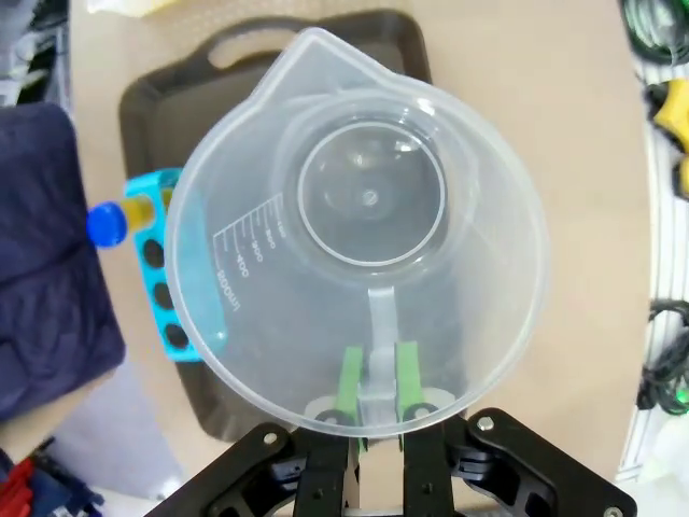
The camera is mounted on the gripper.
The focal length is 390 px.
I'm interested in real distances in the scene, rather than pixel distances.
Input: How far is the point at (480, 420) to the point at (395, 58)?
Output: The Euclidean distance from the point at (480, 420) to the point at (395, 58) measures 30.0 centimetres.
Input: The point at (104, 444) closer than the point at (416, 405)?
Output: nope
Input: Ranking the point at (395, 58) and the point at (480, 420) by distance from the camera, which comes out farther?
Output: In this photo, of the point at (395, 58) and the point at (480, 420), the more distant one is the point at (395, 58).
